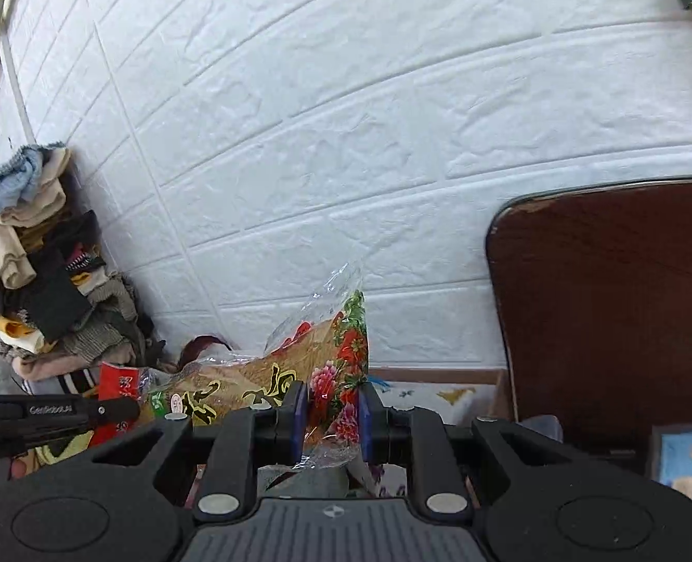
Report the depth value at the brown board at 635,315. I'd say 7.9 inches.
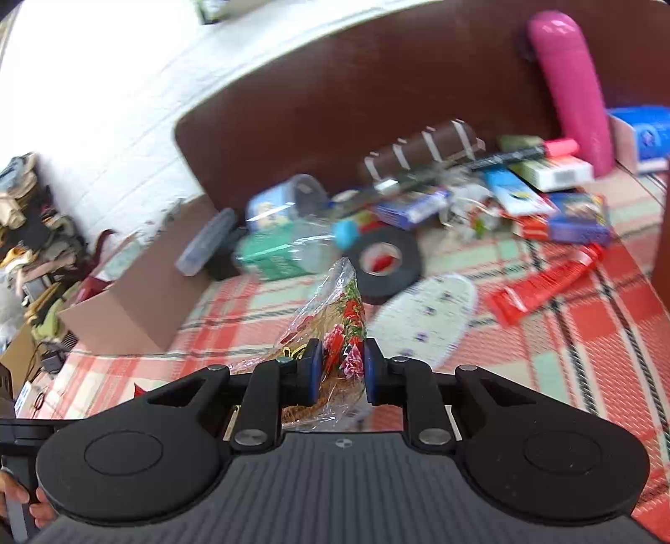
Report the depth value at the white patterned insole at 427,313. I'd say 9.7 inches.
